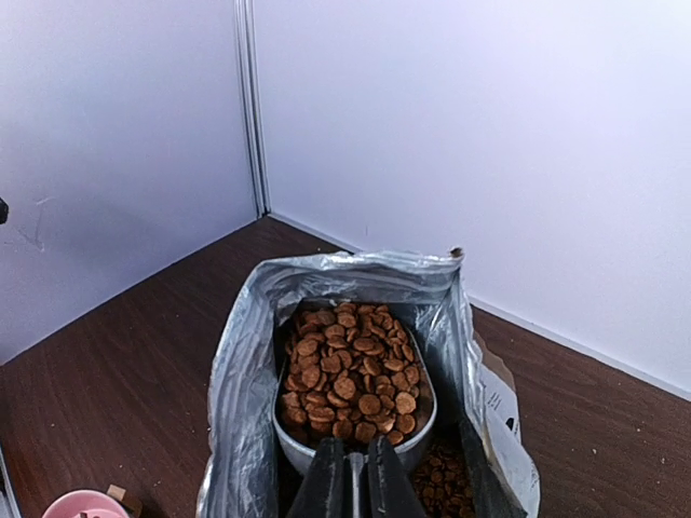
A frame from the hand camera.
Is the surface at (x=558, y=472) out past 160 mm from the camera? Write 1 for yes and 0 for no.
1
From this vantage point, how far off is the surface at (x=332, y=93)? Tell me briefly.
Looks like 614 mm.
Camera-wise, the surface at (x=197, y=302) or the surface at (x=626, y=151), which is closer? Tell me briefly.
That's the surface at (x=626, y=151).
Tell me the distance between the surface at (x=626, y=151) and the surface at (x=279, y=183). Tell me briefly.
They're about 690 mm apart.
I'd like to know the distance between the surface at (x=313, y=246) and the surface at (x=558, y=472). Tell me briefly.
My estimate is 582 mm.
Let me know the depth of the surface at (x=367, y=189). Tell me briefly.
Somewhere near 662 mm.
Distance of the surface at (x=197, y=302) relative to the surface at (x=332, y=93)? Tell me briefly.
Approximately 437 mm.
